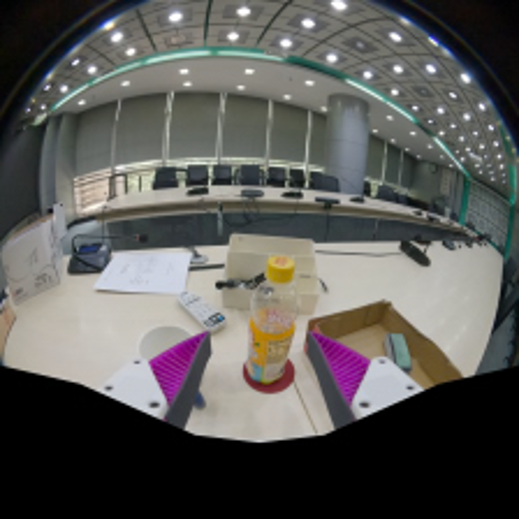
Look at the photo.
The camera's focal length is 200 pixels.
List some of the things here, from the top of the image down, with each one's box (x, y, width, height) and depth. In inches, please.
1. black office chair: [185, 165, 24, 23]; 169.1 in
2. black office chair: [211, 165, 21, 20]; 178.2 in
3. black office chair: [236, 165, 28, 20]; 179.6 in
4. black office chair: [153, 167, 25, 23]; 147.9 in
5. black office chair: [266, 167, 19, 21]; 203.0 in
6. black office chair: [290, 169, 16, 19]; 218.4 in
7. black office chair: [315, 174, 26, 18]; 124.4 in
8. black office chair: [375, 185, 21, 17]; 127.6 in
9. black office chair: [396, 192, 12, 14]; 136.4 in
10. beige box: [222, 234, 98, 81]; 19.3 in
11. white paper sheet: [95, 253, 97, 41]; 20.5 in
12. plastic bottle: [246, 255, 51, 130]; 8.5 in
13. white remote control: [178, 292, 49, 42]; 15.8 in
14. open cardboard box: [308, 301, 155, 88]; 15.7 in
15. green eraser: [385, 334, 27, 37]; 12.1 in
16. red round coaster: [243, 359, 51, 35]; 11.7 in

